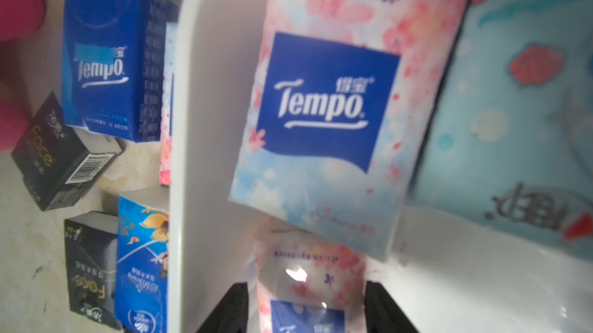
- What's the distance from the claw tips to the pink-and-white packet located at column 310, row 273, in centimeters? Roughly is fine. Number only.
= 1
